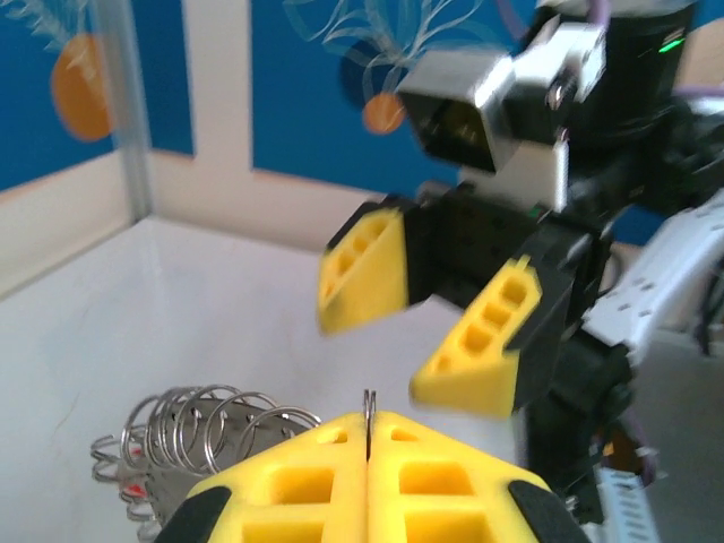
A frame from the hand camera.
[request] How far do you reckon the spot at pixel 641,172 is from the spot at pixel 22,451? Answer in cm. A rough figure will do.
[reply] 57 cm
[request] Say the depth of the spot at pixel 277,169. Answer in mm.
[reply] 788 mm
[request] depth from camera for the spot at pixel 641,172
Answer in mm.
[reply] 257 mm
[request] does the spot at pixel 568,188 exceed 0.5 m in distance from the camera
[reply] no
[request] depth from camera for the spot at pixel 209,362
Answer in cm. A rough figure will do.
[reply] 56 cm
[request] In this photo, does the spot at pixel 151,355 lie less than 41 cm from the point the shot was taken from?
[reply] no
